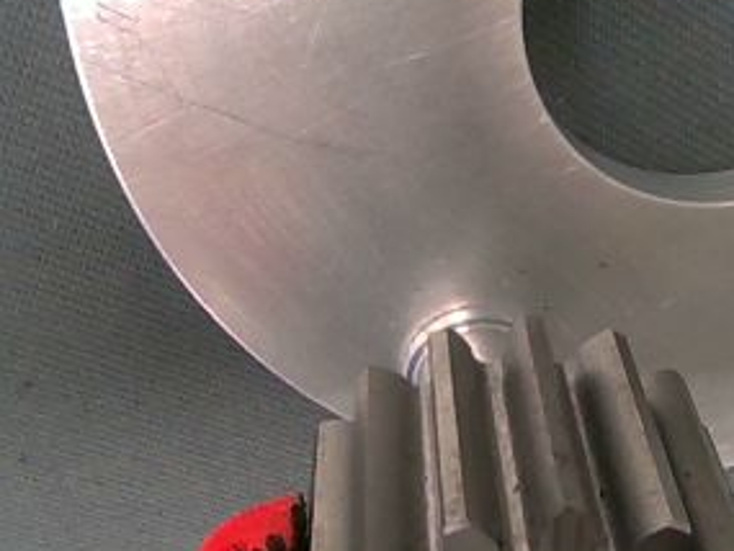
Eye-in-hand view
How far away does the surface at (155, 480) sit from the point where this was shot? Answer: 13.9 cm.
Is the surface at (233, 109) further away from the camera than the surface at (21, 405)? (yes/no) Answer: No.
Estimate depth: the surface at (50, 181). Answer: 11.2 cm.
